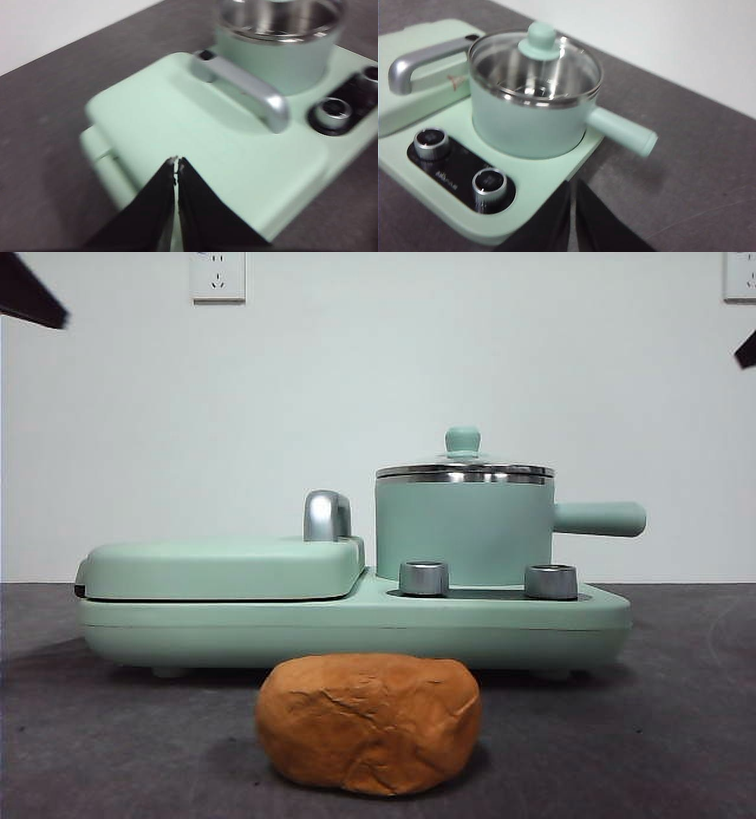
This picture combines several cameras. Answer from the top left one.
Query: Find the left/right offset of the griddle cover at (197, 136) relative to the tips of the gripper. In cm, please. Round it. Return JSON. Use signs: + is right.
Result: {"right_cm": 2}
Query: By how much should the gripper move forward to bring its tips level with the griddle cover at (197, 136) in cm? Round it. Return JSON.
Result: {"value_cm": 17}
